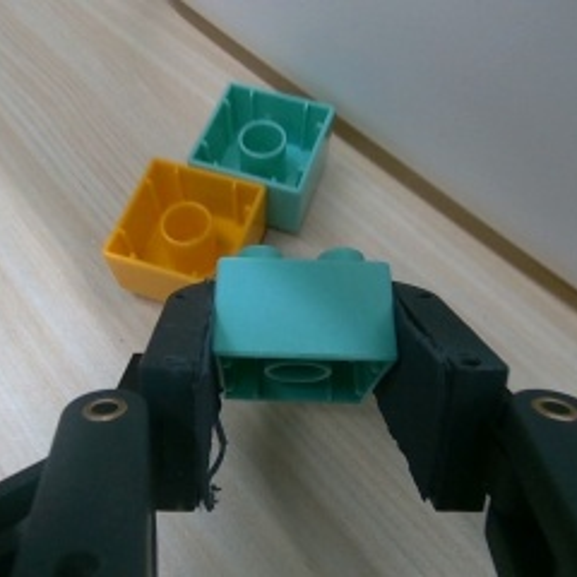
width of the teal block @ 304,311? 30 mm
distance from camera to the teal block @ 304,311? 90 mm
